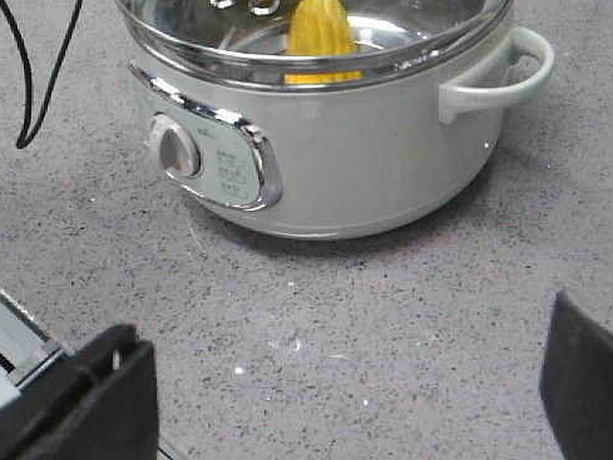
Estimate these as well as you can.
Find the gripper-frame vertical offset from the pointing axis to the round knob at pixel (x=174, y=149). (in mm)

down by 29 mm

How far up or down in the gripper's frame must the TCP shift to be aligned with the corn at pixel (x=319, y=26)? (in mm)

up by 30 mm

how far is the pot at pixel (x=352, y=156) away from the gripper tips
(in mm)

221 mm

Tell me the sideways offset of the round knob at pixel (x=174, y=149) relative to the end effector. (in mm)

left by 96 mm

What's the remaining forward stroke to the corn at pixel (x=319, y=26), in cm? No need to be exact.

34 cm

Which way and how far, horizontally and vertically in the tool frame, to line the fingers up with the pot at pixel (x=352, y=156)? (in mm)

right by 6 mm and down by 26 mm

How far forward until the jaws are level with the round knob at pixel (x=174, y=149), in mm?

242 mm

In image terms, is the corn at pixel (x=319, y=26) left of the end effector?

yep

